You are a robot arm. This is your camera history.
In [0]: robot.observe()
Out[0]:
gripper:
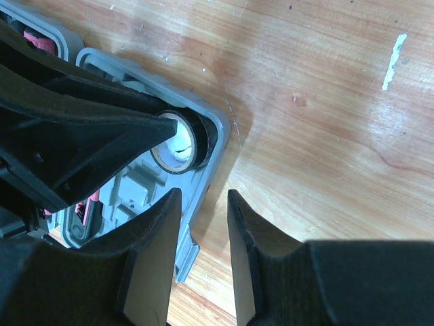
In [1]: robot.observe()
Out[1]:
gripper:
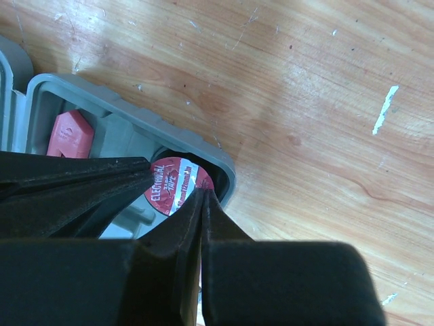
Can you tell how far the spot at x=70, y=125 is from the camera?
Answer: about 6.1 inches
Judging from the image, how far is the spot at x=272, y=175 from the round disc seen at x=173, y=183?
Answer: about 2.4 inches
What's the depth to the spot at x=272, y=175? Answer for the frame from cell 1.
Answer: about 6.4 inches
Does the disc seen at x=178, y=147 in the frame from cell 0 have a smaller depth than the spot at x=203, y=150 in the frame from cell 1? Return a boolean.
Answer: false
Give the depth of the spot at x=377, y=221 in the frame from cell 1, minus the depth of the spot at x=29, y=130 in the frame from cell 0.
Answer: 2.1 inches
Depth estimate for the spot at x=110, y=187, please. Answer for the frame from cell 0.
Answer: about 8.8 inches
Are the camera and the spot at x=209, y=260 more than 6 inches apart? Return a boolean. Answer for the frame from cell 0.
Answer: true
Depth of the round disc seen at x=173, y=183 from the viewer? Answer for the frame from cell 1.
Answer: about 5.8 inches
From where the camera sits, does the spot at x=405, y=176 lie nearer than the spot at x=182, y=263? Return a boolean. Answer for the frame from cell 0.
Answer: true
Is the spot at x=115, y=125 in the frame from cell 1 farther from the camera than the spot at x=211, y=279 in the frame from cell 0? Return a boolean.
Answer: false
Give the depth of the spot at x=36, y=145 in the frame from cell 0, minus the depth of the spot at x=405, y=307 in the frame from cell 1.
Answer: -2.8 inches
